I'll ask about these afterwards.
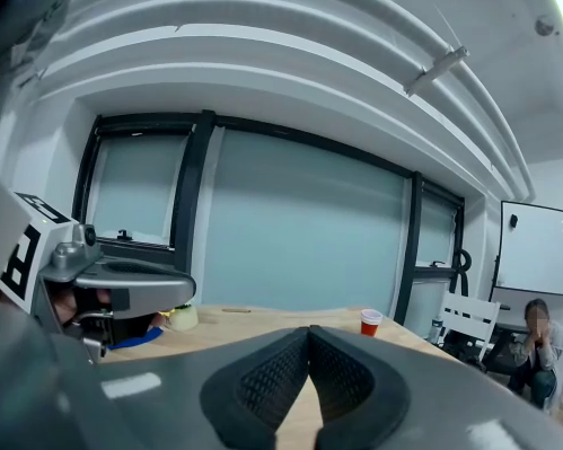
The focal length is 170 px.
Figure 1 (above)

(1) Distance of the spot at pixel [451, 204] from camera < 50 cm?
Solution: no
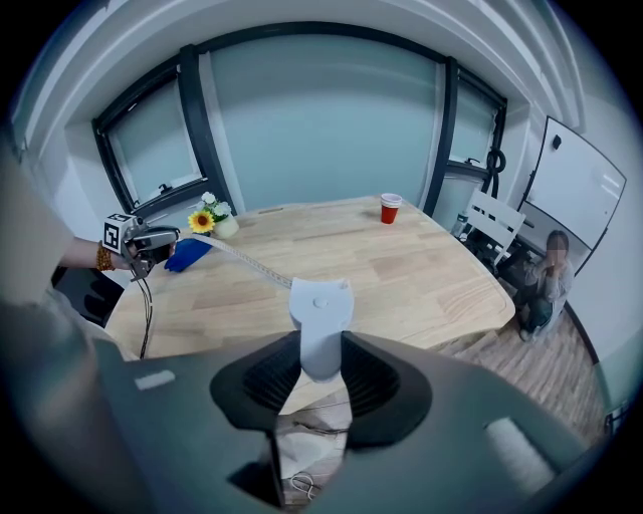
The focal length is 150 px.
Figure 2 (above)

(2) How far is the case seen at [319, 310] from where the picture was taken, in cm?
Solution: 11.9
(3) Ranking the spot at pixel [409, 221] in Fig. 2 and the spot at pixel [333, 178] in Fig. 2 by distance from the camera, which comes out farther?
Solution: spot at pixel [333, 178] in Fig. 2
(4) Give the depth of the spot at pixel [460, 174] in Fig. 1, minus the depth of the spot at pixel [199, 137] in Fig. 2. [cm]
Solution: 40.6
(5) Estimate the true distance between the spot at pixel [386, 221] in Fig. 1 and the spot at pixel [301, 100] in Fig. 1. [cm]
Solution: 106.7
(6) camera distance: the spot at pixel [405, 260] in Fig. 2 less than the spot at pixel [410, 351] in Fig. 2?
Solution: no
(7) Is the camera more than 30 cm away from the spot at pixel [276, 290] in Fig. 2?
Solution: yes
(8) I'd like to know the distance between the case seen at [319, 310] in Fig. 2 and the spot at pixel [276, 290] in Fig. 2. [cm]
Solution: 26.5
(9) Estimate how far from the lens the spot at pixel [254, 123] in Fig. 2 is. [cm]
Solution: 68.0
